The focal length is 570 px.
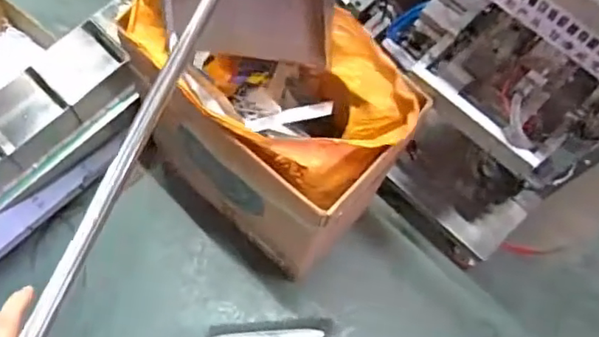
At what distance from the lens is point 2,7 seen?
148.5 centimetres

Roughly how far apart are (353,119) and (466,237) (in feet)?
2.03

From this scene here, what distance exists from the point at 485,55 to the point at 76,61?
2.849ft

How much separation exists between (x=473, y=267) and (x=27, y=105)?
3.554 feet

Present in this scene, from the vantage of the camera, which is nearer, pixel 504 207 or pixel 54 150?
pixel 54 150

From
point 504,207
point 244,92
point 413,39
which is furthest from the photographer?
point 504,207

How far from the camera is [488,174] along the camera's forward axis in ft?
4.58

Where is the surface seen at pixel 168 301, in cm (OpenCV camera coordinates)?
(-32.6, 33.1, 134.5)

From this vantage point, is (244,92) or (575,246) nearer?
(244,92)

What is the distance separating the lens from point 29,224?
3.887 ft

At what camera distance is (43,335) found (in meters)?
0.47

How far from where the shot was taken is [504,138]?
0.89m

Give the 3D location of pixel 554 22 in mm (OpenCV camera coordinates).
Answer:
(282, -161, 698)

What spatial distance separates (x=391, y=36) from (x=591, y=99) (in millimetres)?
394

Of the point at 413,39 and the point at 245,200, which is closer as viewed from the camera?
the point at 413,39

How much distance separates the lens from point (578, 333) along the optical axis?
1.37m

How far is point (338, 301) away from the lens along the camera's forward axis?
137.6cm

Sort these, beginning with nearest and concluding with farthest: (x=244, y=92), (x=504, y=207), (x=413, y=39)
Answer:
1. (x=413, y=39)
2. (x=244, y=92)
3. (x=504, y=207)

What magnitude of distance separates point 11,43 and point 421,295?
1.28 meters

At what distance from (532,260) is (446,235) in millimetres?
202

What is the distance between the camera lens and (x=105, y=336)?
51.38 inches

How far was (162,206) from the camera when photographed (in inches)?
56.50

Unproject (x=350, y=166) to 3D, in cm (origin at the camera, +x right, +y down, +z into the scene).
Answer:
(7.5, 0.0, 90.1)
